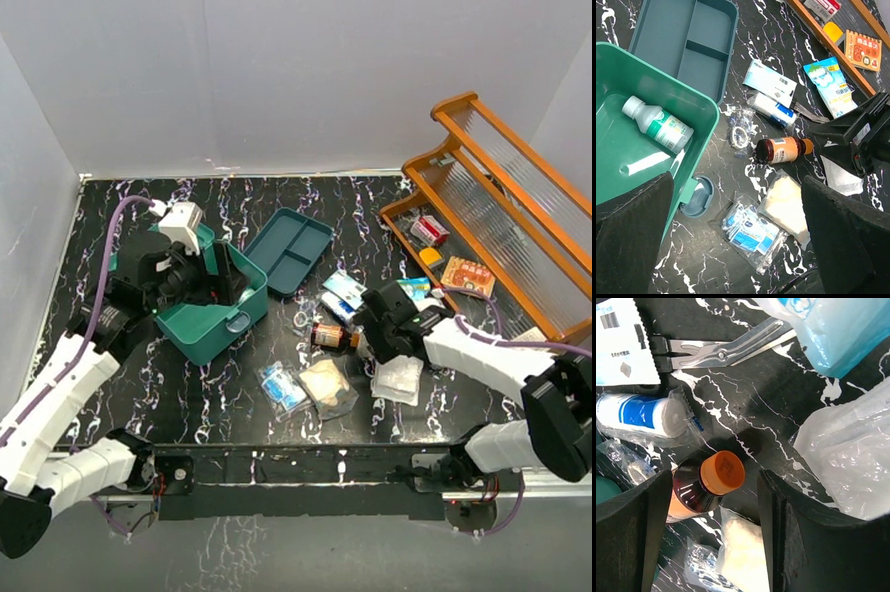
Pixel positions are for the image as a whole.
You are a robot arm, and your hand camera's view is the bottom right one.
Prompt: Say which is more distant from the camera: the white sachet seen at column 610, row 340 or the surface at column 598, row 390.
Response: I'd go with the surface at column 598, row 390.

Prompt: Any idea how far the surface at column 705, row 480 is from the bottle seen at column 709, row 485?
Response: About 0.4 centimetres apart.

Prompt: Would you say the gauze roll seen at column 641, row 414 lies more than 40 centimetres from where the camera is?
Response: no

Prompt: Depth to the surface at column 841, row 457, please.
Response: 14.1 centimetres, roughly.

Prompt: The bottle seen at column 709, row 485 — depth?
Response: The depth is 16.3 centimetres.

